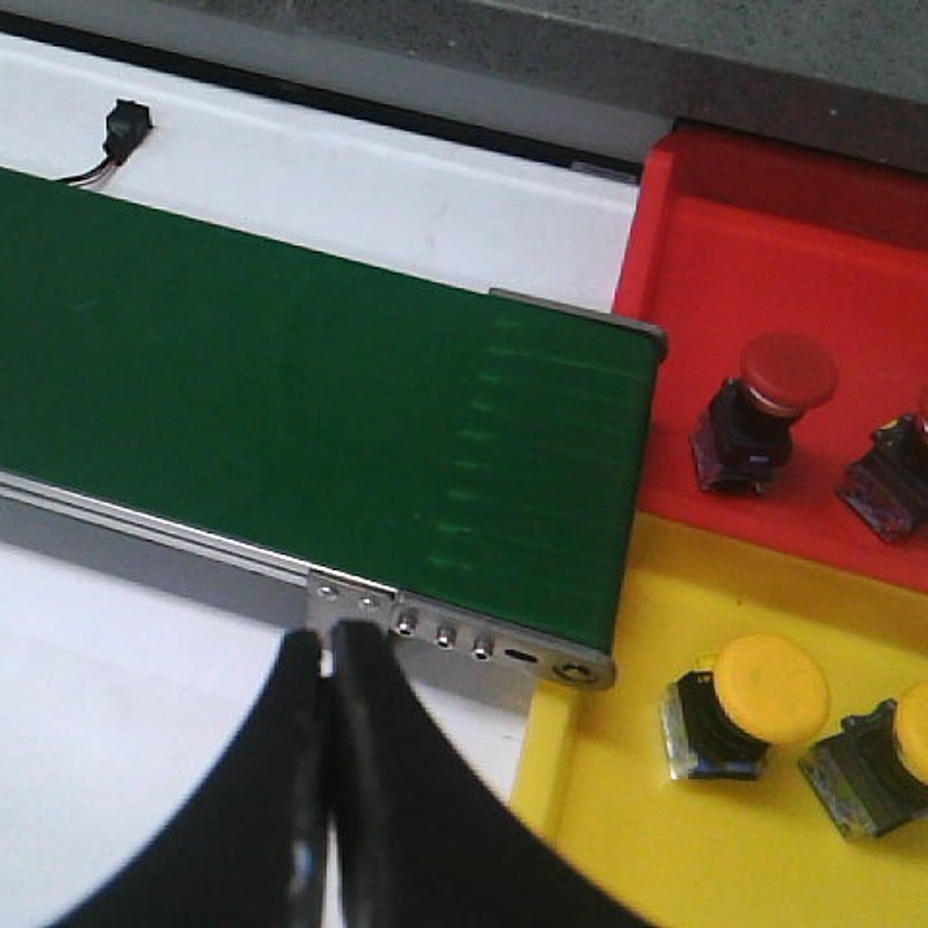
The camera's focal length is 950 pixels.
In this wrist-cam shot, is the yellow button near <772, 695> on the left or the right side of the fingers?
right
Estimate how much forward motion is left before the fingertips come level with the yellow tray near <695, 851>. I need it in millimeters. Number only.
183
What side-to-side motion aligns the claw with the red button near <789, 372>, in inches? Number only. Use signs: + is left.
-7.1
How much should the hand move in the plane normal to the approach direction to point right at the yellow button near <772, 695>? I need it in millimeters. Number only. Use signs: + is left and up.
(-142, -117)
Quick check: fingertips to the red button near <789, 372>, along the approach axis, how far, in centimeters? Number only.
27.1
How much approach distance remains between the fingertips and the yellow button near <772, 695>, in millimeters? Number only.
169
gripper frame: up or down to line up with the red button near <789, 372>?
down
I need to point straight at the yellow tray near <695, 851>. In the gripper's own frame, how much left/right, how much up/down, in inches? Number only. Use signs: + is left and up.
(-5.2, -7.7)
